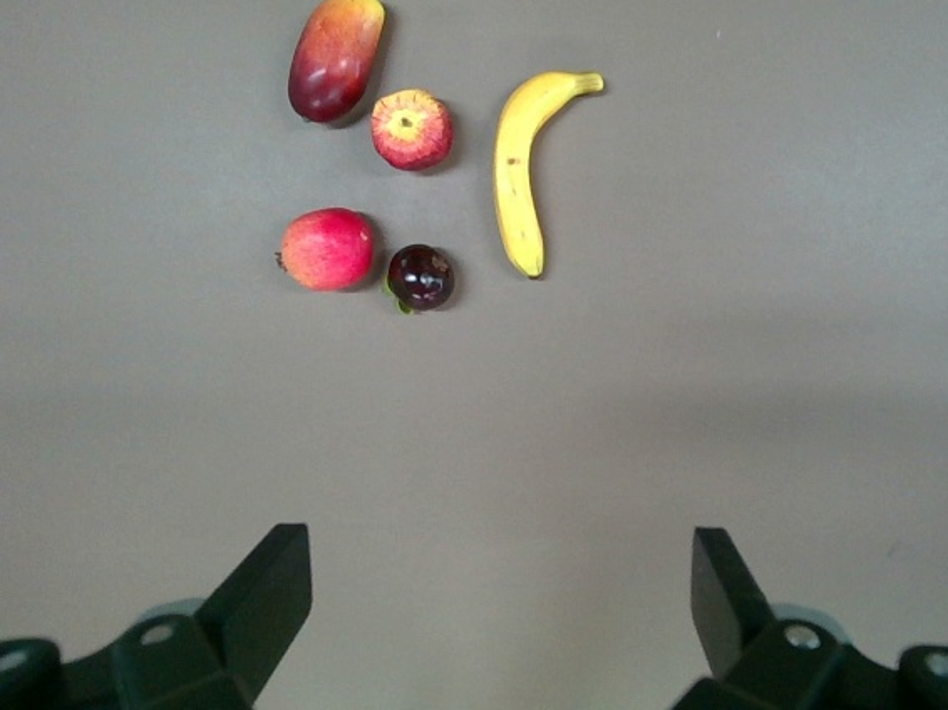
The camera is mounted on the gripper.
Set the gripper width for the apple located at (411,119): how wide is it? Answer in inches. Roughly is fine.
Approx. 3 in.
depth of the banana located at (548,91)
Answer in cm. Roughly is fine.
Approx. 57 cm.
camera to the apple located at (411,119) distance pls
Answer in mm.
Approx. 545 mm.
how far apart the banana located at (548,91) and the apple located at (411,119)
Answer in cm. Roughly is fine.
Approx. 12 cm.
